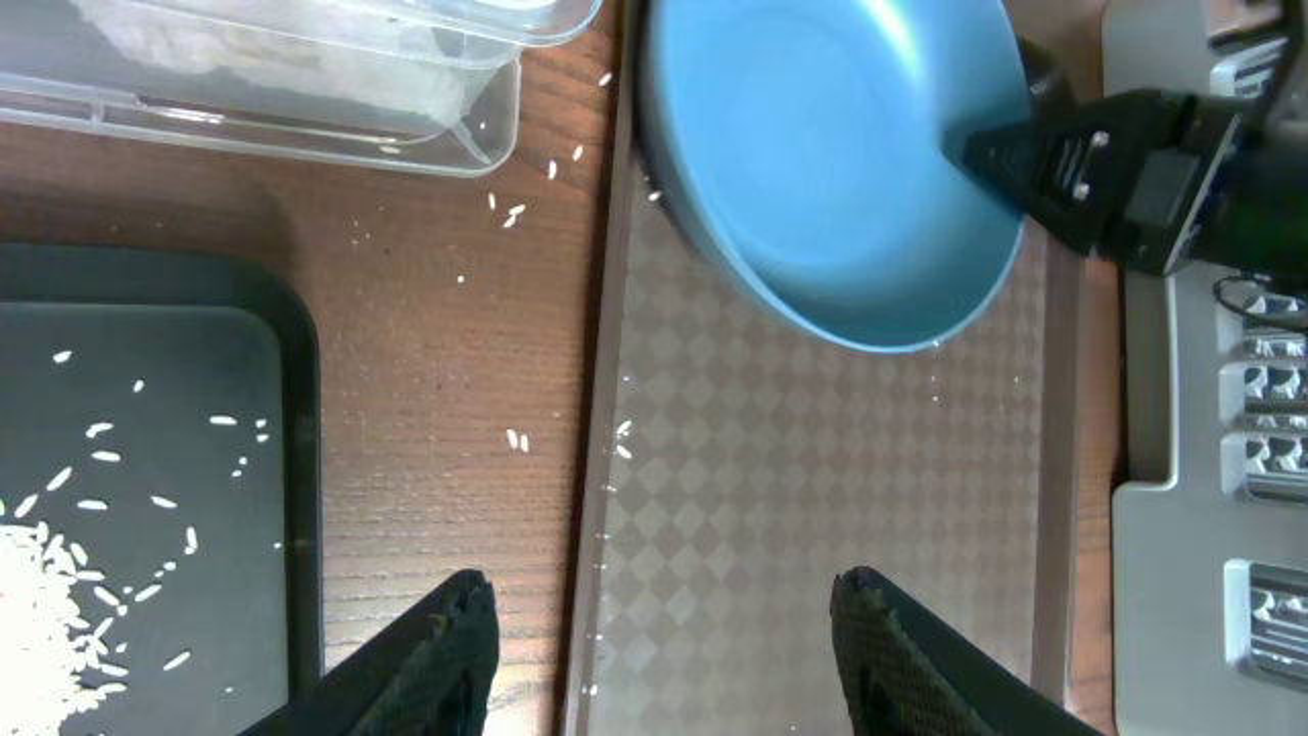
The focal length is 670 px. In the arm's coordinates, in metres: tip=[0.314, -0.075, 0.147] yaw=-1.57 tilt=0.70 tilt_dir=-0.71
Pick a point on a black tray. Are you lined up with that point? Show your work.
Black tray: pixel (189, 324)
Going straight down, the gripper lands at: (441, 485)
Offset right in the image ≈ -0.076 m
Offset up in the image ≈ 0.051 m
Image right, in the arm's axes = (cos(yaw), sin(yaw)) = (cos(-1.57), sin(-1.57)) = (0.001, -1.000)
Image up, in the arm's axes = (-sin(yaw), cos(yaw)) = (1.000, 0.001)
Move = offset right × image right + offset up × image up = -0.076 × (0.001, -1.000) + 0.051 × (1.000, 0.001) = (0.051, 0.076) m
Goal = tip + move = (0.314, -0.075) + (0.051, 0.076) = (0.365, 0.001) m
Distance to move = √(0.051² + 0.076²) = 0.092 m
Lined up (within 0.02 m)? 0.092 ≥ 0.02, so no
